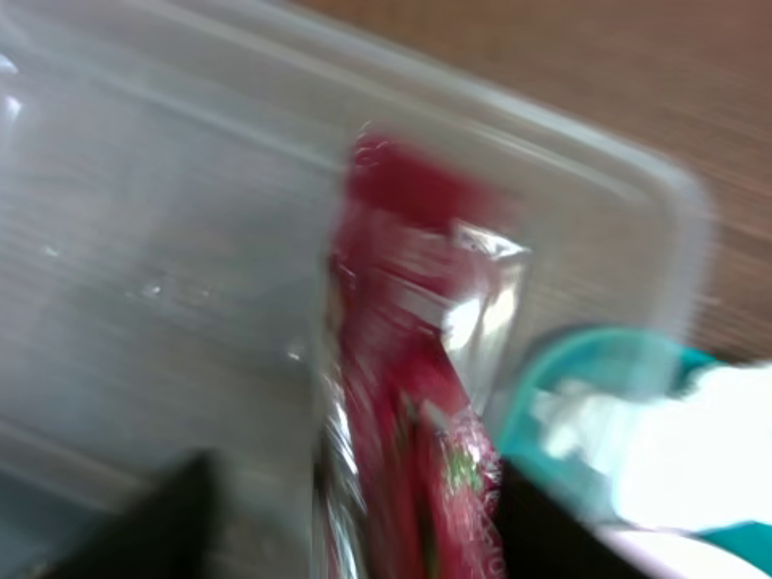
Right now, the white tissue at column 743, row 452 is 19.9 centimeters from the gripper tips.
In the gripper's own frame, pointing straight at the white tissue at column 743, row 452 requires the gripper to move down.
